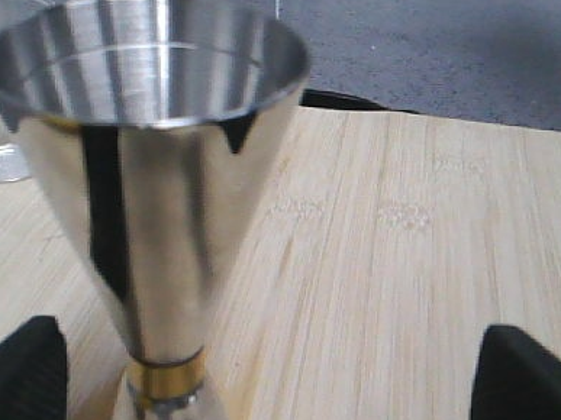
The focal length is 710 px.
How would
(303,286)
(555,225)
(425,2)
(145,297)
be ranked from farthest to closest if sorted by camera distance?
1. (425,2)
2. (555,225)
3. (303,286)
4. (145,297)

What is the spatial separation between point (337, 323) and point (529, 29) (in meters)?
0.35

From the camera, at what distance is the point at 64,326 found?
8.53 inches

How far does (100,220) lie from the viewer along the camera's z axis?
9.3 centimetres

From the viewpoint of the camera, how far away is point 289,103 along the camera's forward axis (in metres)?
0.09

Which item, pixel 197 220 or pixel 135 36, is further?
pixel 135 36

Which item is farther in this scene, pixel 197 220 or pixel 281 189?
pixel 281 189

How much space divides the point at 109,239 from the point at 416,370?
0.452 ft

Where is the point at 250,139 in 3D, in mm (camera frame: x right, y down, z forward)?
(-4, -9, 86)

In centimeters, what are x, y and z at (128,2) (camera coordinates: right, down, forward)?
(-2.5, -3.4, 11.5)

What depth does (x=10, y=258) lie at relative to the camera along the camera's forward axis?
9.46 inches

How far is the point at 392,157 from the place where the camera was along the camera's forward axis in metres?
0.31

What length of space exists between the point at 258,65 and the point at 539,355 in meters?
0.06

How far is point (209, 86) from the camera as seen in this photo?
0.388 feet

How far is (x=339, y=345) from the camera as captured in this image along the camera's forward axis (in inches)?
8.53

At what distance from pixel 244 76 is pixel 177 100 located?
0.01 metres

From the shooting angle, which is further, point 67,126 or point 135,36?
point 135,36

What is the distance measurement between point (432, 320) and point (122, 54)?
0.15 m

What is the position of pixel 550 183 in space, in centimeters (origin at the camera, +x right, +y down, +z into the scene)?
(11.1, -1.1, 29.6)

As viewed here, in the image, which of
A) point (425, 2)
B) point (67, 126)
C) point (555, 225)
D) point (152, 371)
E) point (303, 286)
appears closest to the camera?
point (67, 126)

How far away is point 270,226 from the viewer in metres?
0.26

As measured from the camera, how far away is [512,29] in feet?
1.61
